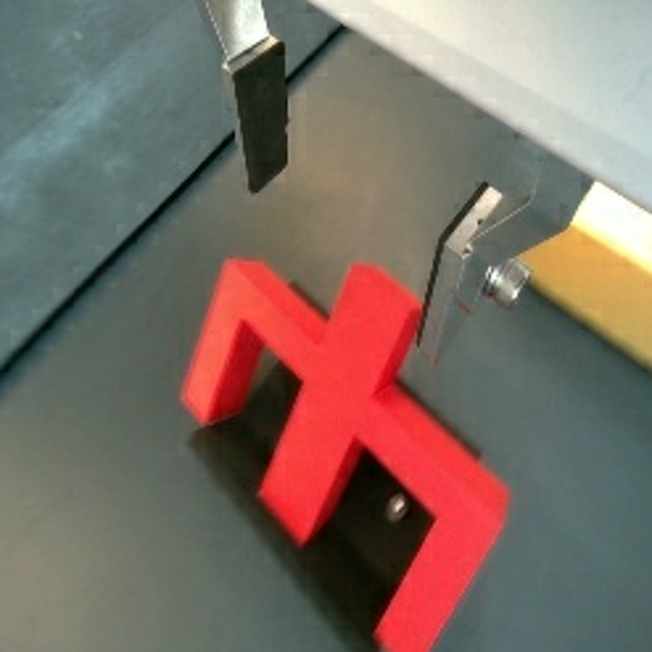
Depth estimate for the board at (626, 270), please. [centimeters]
22.3 cm
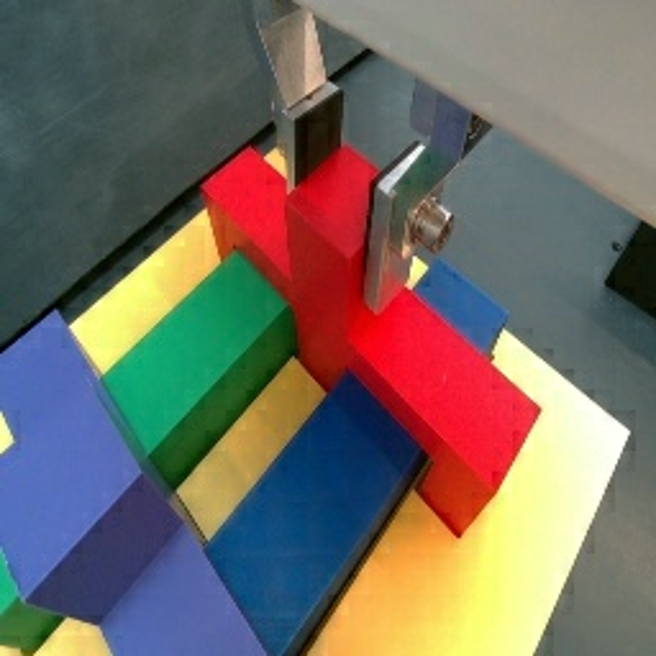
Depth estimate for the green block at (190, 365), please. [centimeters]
16.6 cm
